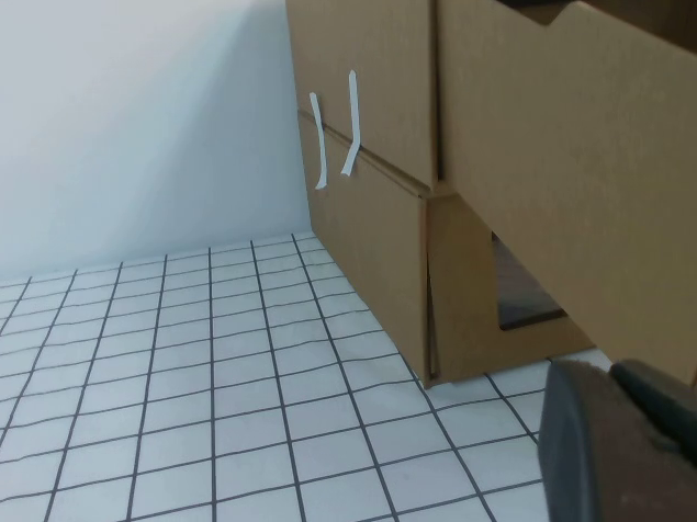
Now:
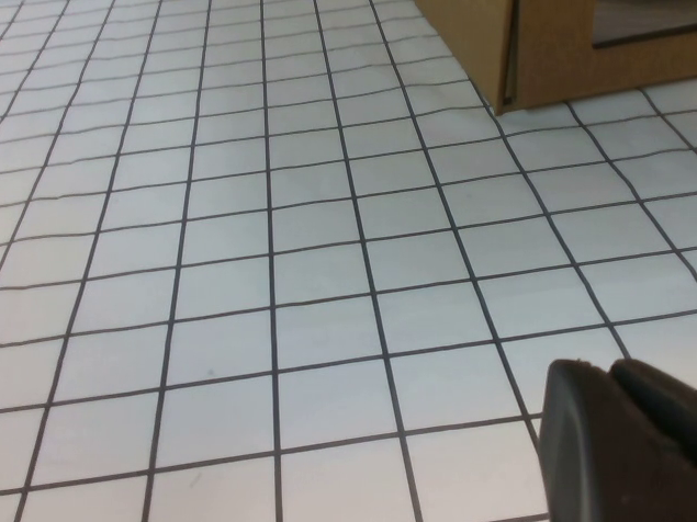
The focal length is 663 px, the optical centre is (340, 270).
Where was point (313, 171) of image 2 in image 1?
[257, 456]
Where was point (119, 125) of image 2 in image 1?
[68, 415]
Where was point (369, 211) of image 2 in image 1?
[312, 498]
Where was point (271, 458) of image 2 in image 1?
out of view
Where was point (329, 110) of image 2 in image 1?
[273, 389]
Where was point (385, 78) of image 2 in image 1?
[324, 354]
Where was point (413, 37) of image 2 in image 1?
[347, 313]
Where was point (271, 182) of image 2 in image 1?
[216, 471]
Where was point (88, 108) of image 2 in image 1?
[39, 397]
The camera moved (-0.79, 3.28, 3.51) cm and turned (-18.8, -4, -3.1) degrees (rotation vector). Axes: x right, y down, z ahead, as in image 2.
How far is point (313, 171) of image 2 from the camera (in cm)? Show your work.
Same point in image 1: (257, 456)
Lens distortion: small
With the camera's turn undone = (257, 456) rotated by (18.8, 4, 3.1) degrees = (302, 230)
Parallax in y = 230 − 171 = 59 px
Pixels from centre = 230 − 270 = -40 px
Depth = (focal length × move down − pixels from centre × move ahead) ÷ parallax = (663 × 3.28 − (-40) × 3.51) ÷ 59 = (2174.64 − (-140.4)) ÷ 59 = 2315.04 ÷ 59 = 39.2 cm
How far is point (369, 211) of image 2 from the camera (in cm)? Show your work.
Same point in image 1: (312, 498)
Lens distortion: small
With the camera's turn undone = (312, 498) rotated by (18.8, 4, 3.1) degrees = (353, 271)
Parallax in y = 271 − 211 = 60 px
Pixels from centre = 271 − 270 = 1 px
Depth = (focal length × move down − pixels from centre × move ahead) ÷ parallax = (663 × 3.28 − 1 × 3.51) ÷ 60 = (2174.64 − 3.51) ÷ 60 = 2171.13 ÷ 60 = 36.2 cm
